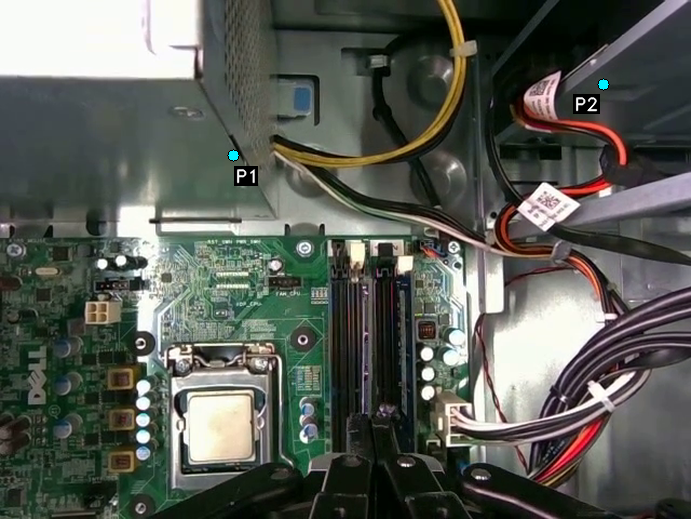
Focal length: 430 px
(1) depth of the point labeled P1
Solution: 104 millimetres
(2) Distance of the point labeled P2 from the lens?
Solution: 152 millimetres
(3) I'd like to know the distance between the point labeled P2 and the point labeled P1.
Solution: 135 millimetres
